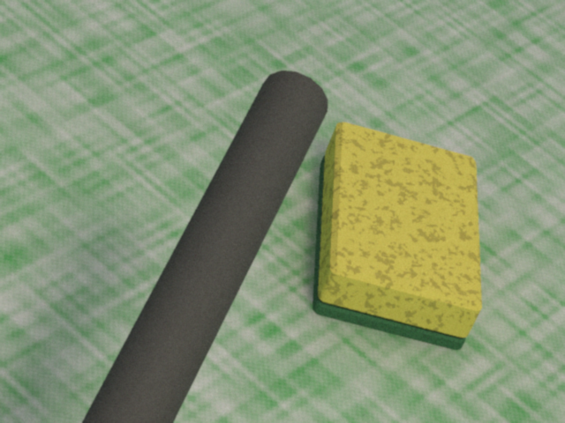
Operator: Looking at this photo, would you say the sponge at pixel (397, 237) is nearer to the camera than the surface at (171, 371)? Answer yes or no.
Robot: no
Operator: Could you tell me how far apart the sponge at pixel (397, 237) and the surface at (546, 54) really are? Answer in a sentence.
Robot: Measured in 3D, the distance from the sponge at pixel (397, 237) to the surface at (546, 54) is 206 mm.
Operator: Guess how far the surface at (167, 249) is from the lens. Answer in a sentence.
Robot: The camera's distance to the surface at (167, 249) comes out to 778 mm.
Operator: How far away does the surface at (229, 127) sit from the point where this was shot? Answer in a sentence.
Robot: The range from the camera to the surface at (229, 127) is 844 mm.
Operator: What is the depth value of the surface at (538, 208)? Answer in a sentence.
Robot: From the viewpoint of this photo, the surface at (538, 208) is 866 mm away.
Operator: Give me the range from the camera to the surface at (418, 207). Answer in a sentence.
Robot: From the look of it, the surface at (418, 207) is 802 mm from the camera.
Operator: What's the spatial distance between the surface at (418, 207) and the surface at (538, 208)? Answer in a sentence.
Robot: A straight line from the surface at (418, 207) to the surface at (538, 208) would be 85 mm long.
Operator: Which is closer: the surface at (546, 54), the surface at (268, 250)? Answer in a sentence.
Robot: Of the surface at (546, 54) and the surface at (268, 250), the camera is closer to the surface at (268, 250).
